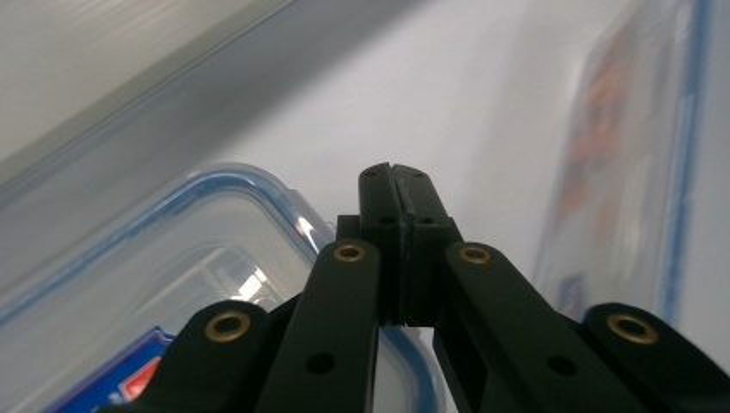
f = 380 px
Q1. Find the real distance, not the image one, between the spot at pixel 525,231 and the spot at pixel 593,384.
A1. 12 cm.

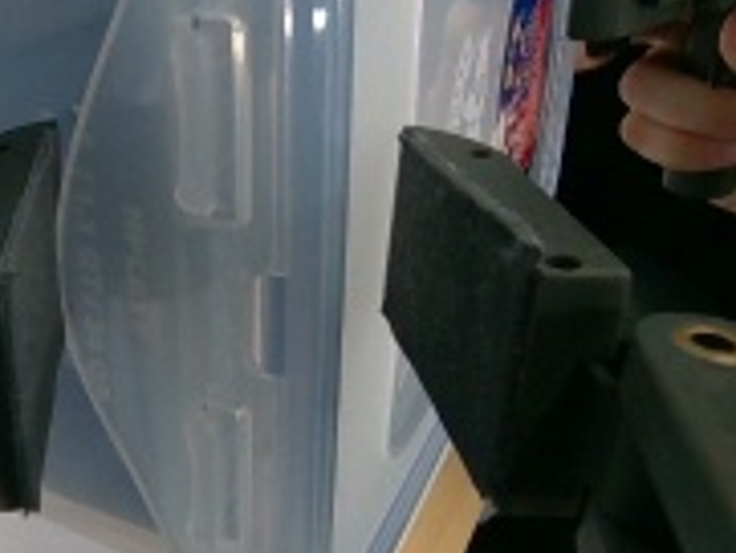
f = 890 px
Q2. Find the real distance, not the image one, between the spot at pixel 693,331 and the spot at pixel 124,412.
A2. 8 cm.

